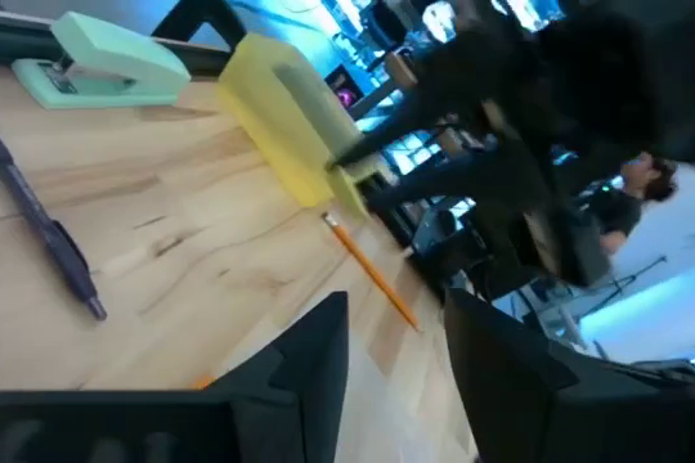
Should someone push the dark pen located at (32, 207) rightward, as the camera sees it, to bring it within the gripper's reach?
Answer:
Yes
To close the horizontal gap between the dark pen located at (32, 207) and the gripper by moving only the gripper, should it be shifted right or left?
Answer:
Left
